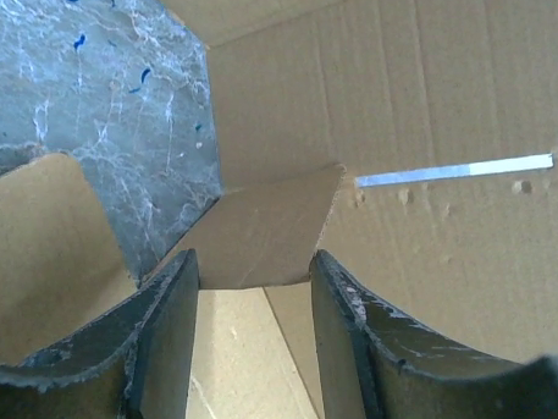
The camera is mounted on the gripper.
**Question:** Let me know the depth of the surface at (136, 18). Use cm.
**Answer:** About 16.7 cm.

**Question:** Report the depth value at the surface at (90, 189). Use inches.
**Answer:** Maybe 5.5 in.

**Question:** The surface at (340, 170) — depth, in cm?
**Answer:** It's 17.7 cm away.

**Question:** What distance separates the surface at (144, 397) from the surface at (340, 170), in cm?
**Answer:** 11.8 cm

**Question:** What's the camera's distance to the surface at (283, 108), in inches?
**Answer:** That's 7.2 in.

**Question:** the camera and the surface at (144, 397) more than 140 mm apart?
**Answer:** No.

